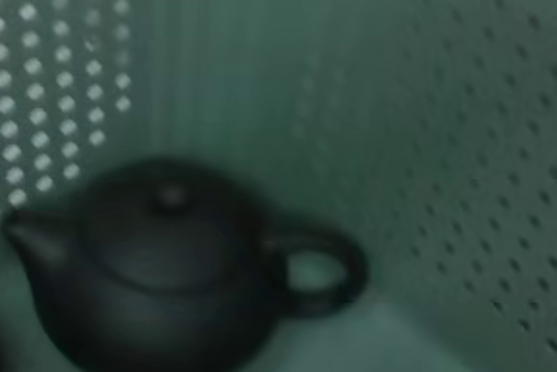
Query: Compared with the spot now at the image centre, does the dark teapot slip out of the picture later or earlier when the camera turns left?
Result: later
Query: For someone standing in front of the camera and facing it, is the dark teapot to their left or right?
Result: right
